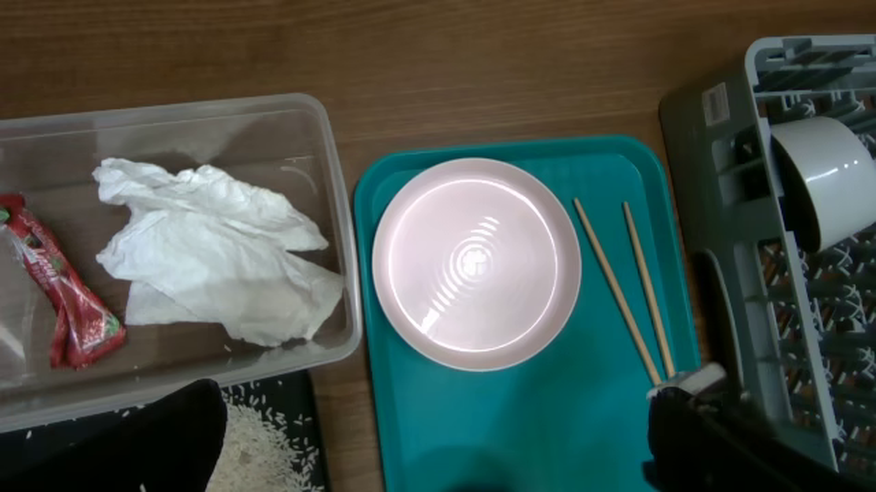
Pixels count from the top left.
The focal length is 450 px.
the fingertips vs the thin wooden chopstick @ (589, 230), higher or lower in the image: lower
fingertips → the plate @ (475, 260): 31.2cm
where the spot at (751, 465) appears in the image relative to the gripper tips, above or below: below
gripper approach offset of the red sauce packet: 20.0cm
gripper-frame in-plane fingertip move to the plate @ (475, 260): right 3.3cm, down 11.6cm
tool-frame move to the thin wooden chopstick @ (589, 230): right 14.4cm, down 10.2cm, forward 32.2cm
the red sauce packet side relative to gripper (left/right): left
